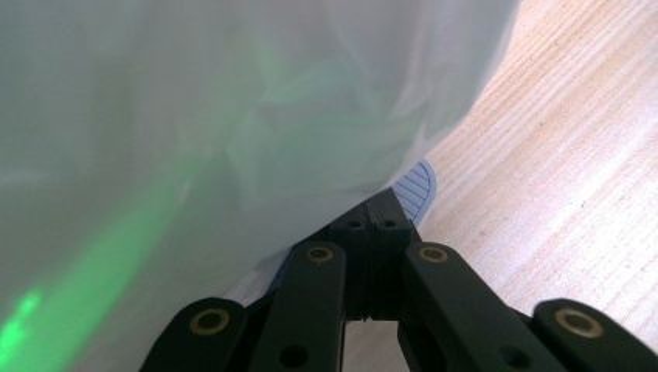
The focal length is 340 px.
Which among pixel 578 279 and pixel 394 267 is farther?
pixel 578 279

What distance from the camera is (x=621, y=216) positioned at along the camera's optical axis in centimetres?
10.5

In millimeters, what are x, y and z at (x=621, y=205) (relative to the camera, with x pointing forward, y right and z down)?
(106, 93, 6)

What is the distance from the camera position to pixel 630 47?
4.84 inches

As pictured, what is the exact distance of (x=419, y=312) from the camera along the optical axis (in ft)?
0.211

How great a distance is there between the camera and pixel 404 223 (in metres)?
0.081

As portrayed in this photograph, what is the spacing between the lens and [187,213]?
125mm

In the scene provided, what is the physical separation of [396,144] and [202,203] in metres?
0.075

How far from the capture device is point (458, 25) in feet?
0.437

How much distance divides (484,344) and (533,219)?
0.254 feet

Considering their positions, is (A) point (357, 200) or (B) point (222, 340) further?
(A) point (357, 200)

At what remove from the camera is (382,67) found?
132mm

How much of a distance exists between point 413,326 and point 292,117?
9.1 cm

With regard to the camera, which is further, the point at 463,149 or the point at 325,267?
the point at 463,149

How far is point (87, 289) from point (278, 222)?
0.068 m

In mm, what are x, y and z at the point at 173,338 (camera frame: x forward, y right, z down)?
(54, -25, 25)

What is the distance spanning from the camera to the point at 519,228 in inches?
4.33

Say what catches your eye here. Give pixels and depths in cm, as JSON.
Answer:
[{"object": "ribbed pedal", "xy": [416, 186], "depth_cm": 11.7}]
